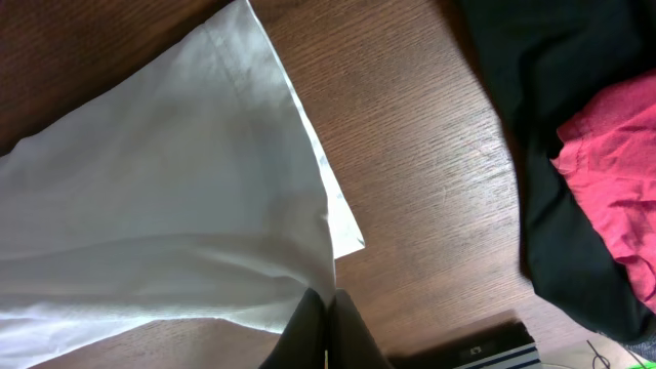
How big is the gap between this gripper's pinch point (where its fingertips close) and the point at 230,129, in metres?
0.14

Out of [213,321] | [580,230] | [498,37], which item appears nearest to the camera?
[498,37]

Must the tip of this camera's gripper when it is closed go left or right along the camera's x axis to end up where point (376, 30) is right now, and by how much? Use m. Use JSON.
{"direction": "right", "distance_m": 0.029}

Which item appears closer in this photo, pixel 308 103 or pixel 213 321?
pixel 308 103

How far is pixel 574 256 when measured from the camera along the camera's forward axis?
0.25 m

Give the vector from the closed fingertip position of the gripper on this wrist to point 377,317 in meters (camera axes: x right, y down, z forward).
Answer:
(0.047, 0.083, 0.197)

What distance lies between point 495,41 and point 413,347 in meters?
0.27

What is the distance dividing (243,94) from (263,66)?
21 mm

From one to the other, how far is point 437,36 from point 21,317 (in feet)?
1.20

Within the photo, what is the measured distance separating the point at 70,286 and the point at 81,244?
4.0 centimetres

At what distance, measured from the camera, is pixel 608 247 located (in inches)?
10.00

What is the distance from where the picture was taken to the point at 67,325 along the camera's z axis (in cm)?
27.3

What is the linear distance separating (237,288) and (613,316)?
0.29 meters

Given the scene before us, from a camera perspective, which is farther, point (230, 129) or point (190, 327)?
point (190, 327)

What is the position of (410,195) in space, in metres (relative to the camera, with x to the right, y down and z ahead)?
(0.060, 0.008, 0.234)

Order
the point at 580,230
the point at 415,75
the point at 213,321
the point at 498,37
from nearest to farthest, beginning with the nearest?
the point at 498,37, the point at 415,75, the point at 580,230, the point at 213,321

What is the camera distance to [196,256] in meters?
0.23

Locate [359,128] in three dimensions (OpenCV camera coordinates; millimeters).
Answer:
(22, -35, 209)

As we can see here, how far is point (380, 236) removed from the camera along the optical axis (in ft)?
0.82

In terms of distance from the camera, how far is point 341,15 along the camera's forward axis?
0.585 feet

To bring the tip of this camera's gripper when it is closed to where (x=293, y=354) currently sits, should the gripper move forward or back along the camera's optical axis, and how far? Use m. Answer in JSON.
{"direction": "back", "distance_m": 0.036}

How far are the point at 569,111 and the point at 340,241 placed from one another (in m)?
0.16

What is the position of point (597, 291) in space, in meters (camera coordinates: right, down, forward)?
(0.216, 0.086, 0.262)

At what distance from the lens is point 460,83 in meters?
0.20

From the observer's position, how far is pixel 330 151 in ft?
0.71

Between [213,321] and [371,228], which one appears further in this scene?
[213,321]

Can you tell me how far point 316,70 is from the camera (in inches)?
7.53
